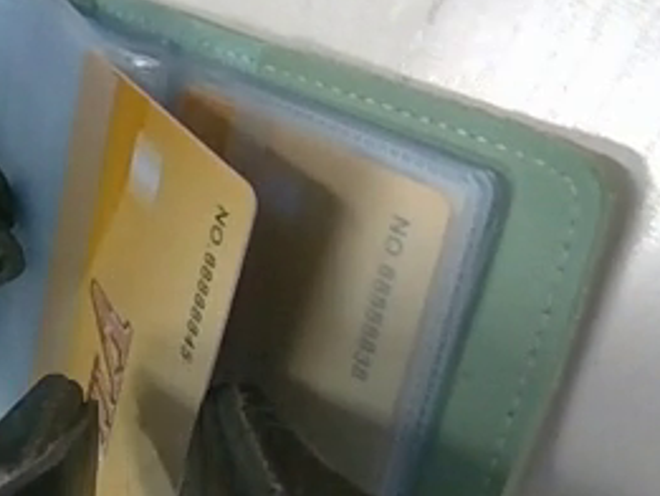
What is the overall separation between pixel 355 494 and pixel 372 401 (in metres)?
0.055

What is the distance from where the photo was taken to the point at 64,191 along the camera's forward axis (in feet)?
0.605

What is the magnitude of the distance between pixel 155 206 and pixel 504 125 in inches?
2.17

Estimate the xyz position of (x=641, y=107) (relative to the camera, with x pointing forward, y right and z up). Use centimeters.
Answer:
(12.4, 3.6, 1.6)

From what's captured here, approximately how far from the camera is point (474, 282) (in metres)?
0.138

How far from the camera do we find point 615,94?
0.125 m

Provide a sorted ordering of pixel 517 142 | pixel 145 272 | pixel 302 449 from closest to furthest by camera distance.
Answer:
pixel 302 449
pixel 517 142
pixel 145 272

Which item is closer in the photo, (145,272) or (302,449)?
(302,449)

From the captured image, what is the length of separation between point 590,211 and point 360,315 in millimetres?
37

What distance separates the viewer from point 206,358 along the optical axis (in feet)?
0.472

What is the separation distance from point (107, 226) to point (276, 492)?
0.087 metres

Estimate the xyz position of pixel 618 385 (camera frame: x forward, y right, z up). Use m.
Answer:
(0.130, 0.035, -0.017)

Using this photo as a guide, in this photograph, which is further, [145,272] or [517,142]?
[145,272]

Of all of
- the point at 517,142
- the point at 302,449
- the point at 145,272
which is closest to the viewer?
the point at 302,449

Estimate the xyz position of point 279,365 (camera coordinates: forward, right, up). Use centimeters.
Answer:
(16.0, -0.8, -1.9)

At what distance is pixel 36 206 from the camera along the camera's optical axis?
0.192 metres

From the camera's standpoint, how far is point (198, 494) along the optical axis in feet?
0.537

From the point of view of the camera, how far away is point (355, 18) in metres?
0.147

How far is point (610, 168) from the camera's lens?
12.7 centimetres

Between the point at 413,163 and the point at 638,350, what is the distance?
3.7cm

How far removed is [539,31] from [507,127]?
0.012 metres

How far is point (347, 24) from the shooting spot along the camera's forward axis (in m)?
0.148

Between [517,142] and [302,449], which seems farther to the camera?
[517,142]
